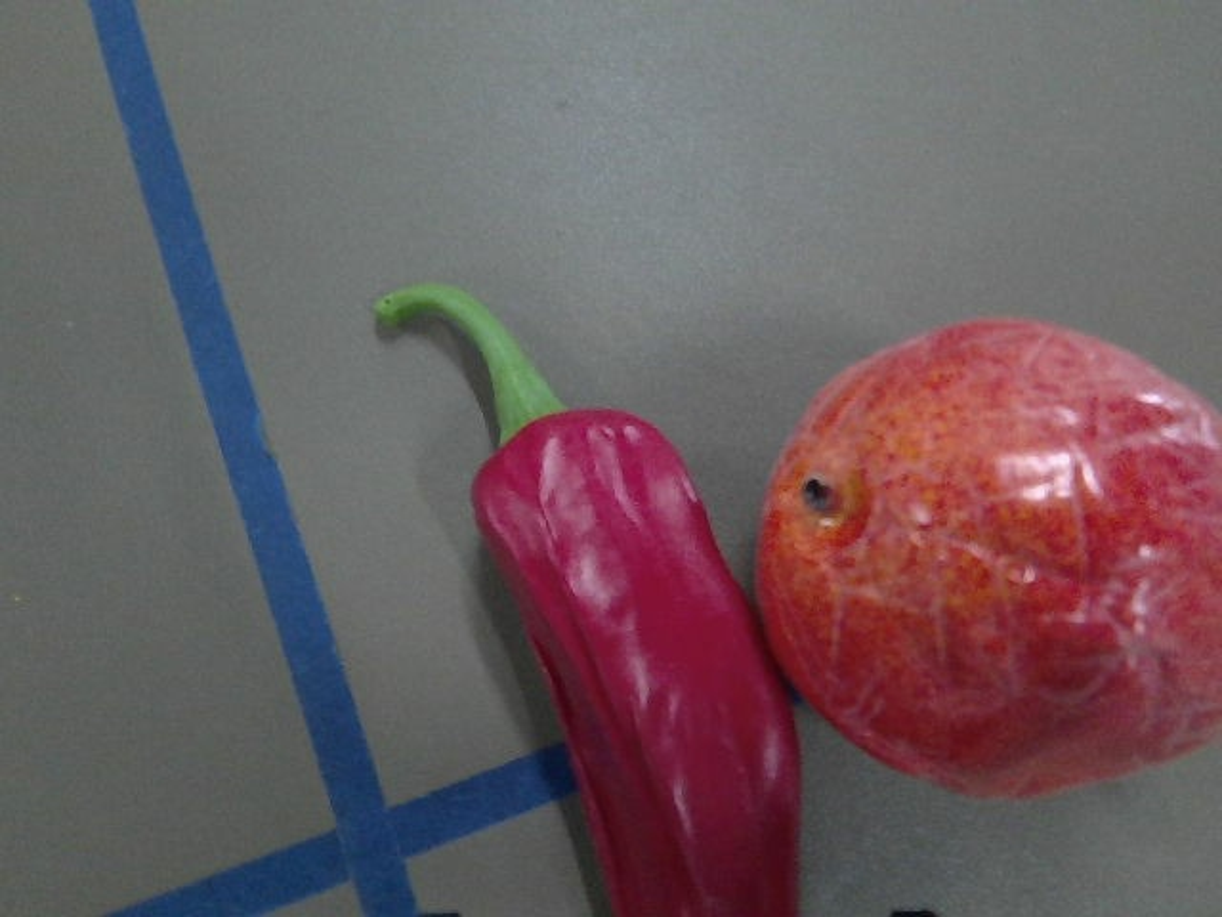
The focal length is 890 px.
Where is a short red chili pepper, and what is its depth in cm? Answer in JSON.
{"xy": [669, 688], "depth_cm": 14.2}
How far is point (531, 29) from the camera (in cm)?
21.1
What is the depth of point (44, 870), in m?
0.167
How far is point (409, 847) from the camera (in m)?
0.171
